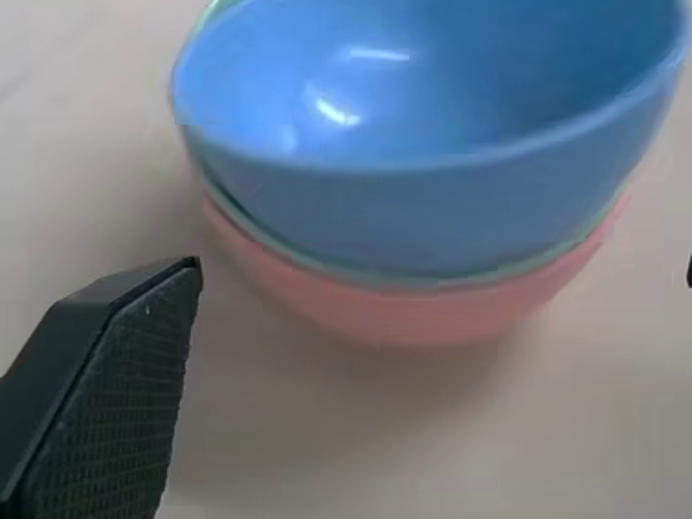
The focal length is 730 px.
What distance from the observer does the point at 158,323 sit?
0.085 m

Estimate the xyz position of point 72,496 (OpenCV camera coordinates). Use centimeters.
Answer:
(-2.4, 2.0, 6.5)

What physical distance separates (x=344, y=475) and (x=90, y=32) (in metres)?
0.255

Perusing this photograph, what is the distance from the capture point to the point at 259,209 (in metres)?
0.169

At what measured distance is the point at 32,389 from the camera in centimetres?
6.7

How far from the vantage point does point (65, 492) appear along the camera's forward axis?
64 millimetres

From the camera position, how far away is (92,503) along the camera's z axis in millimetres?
68

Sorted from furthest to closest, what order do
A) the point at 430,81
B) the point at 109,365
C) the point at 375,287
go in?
the point at 430,81
the point at 375,287
the point at 109,365

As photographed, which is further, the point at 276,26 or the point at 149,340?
the point at 276,26

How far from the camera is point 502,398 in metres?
0.205

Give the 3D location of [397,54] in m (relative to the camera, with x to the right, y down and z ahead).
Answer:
(0.018, -0.071, 0.246)

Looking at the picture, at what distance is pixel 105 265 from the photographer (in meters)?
0.243

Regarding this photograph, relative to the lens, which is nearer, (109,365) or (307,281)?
(109,365)

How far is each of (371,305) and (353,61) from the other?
103 mm

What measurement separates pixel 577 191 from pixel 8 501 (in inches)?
5.09

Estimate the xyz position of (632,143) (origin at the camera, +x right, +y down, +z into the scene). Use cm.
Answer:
(6.7, -2.7, 16.4)

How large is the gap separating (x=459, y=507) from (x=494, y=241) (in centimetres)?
7.2

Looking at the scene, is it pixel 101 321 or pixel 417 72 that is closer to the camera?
pixel 101 321

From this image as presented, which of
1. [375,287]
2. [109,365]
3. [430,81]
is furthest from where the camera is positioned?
[430,81]

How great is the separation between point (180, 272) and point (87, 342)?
2.4 cm

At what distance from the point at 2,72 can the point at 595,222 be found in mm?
269

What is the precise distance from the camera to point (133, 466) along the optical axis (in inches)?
3.04

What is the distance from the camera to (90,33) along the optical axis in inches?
13.51
